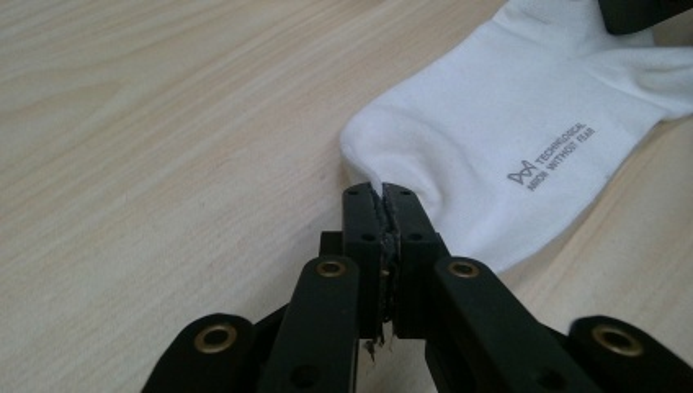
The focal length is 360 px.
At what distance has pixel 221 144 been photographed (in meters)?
0.13

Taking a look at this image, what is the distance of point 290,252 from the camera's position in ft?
0.37

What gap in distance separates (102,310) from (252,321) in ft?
0.14

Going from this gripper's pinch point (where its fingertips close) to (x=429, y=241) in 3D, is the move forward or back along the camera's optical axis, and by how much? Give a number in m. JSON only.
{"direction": "back", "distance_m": 0.037}

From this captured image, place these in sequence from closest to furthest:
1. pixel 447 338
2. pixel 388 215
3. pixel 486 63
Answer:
1. pixel 447 338
2. pixel 388 215
3. pixel 486 63

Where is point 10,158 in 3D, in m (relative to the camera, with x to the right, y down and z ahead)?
(-0.118, -0.014, 0.124)

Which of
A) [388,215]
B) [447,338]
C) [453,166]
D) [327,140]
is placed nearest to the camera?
[447,338]

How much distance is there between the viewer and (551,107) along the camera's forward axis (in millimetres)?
140

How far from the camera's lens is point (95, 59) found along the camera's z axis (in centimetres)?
14.8

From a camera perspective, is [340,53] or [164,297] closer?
[164,297]

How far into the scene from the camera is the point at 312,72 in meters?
0.15

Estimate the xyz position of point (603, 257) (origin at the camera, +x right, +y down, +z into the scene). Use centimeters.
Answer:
(8.7, 2.1, 11.9)

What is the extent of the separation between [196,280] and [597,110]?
0.528 feet

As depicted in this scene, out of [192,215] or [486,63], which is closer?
[192,215]

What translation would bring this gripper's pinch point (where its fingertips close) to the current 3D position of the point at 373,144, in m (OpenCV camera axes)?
(-0.001, -0.025, 0.004)

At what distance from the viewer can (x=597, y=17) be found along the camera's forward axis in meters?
0.17

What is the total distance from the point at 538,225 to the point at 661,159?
3.23 inches

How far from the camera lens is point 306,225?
0.12 m

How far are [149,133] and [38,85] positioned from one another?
5.3 cm

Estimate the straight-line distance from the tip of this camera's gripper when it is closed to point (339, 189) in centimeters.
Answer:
1.7

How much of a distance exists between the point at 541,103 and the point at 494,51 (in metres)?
0.04

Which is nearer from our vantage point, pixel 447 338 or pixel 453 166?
pixel 447 338

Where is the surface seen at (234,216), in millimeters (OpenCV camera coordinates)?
(-37, 7, 118)

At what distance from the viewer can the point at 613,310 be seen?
110mm

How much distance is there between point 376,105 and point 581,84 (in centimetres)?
9.4

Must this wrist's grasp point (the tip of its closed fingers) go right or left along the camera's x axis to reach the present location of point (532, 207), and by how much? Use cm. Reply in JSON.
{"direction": "right", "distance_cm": 4.6}

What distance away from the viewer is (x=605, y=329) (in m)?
0.06
